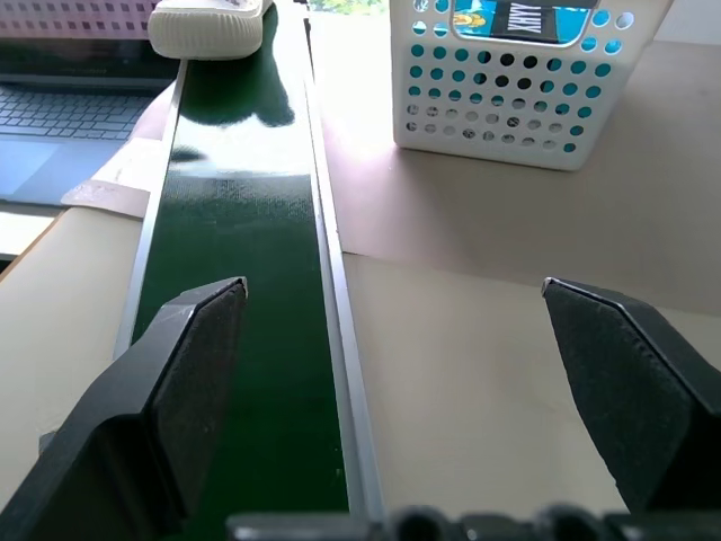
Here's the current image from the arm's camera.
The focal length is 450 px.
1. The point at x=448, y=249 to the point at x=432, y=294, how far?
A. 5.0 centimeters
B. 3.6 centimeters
B
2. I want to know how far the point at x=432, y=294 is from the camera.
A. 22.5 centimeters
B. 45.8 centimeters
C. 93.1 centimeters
A
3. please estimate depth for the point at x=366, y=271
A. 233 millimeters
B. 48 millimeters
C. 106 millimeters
A
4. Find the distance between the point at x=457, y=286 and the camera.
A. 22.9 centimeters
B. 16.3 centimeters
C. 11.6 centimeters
A
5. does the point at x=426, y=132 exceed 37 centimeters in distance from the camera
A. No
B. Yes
A
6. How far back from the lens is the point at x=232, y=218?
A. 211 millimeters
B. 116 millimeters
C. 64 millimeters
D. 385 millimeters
A
